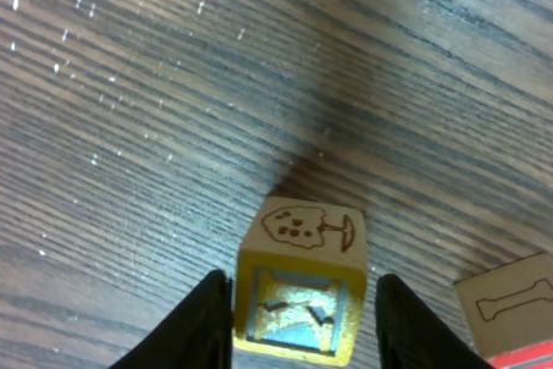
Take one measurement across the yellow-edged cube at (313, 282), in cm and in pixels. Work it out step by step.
Actual span ≈ 2.8 cm
Opposite edges: (237, 270), (364, 290)
Span in pixels = sqrt((364 - 237)^2 + (290 - 270)^2) = 129 px
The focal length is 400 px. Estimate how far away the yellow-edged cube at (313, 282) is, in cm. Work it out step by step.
Depth = focal length * actual span / span in pixels = 400 * 2.8 / 129 = 8.7 cm
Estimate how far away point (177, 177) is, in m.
0.122
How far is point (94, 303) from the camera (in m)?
0.138
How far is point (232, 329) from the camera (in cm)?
9.1
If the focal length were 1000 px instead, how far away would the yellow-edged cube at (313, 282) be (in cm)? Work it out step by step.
Depth = focal length * actual span / span in pixels = 1000 * 2.8 / 129 = 21.7 cm
